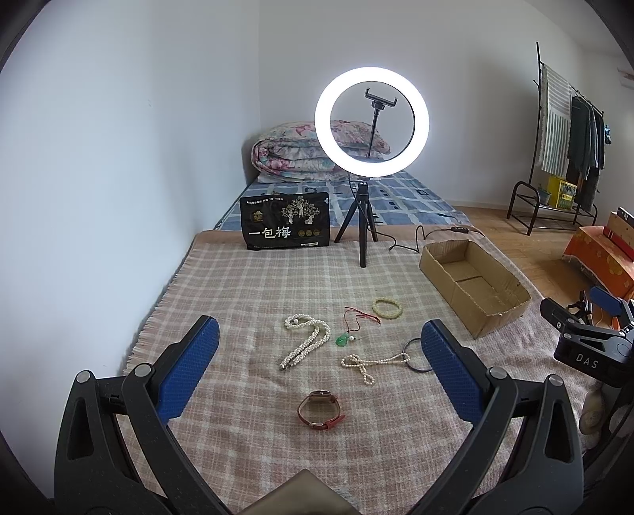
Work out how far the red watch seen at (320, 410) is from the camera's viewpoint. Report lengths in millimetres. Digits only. 288
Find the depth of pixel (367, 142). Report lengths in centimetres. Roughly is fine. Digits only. 114
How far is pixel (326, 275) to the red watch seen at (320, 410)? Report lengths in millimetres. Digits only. 316
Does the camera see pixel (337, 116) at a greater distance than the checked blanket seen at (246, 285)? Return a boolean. True
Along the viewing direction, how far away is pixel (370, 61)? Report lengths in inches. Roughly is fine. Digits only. 51
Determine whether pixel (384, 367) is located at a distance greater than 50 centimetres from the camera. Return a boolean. False
